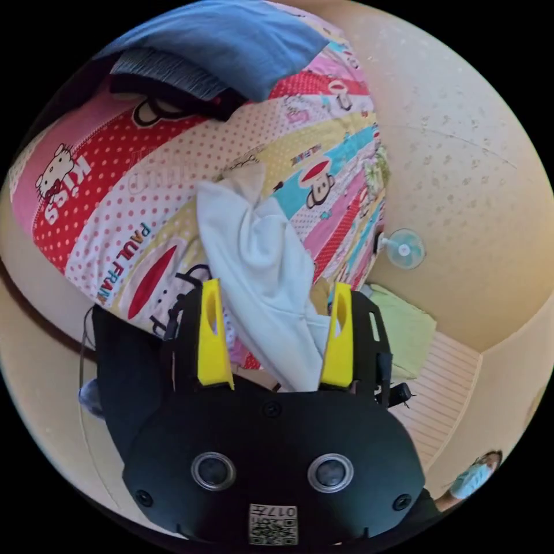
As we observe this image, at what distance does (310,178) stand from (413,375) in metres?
2.524

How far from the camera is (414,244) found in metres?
1.120

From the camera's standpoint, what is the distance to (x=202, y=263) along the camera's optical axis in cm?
33.6

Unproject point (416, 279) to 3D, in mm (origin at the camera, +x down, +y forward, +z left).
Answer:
(-56, 1600, -1706)

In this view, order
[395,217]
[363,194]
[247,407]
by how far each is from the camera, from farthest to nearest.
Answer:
[395,217]
[363,194]
[247,407]

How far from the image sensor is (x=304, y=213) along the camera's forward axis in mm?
549

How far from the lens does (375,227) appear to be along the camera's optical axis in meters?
1.279

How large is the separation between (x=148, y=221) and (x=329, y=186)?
0.645m

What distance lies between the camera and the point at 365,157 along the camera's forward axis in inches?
30.06

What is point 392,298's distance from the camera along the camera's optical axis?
2051 millimetres

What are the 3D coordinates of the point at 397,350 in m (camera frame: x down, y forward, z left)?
(0.887, 1.721, -1.579)

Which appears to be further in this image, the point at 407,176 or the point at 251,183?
the point at 407,176

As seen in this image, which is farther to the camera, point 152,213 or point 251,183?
point 251,183

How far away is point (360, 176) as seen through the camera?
784mm

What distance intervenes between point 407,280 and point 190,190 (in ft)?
7.725

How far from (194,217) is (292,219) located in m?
0.324

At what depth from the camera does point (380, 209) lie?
1212mm

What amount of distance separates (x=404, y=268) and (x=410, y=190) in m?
0.714

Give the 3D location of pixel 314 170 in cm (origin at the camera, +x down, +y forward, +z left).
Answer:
(-40.0, 48.8, -12.3)

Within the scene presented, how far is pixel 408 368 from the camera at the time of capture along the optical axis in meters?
1.567

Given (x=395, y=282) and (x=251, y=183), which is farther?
(x=395, y=282)

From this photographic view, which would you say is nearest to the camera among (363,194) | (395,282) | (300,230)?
(300,230)

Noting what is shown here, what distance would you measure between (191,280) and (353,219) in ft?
2.960
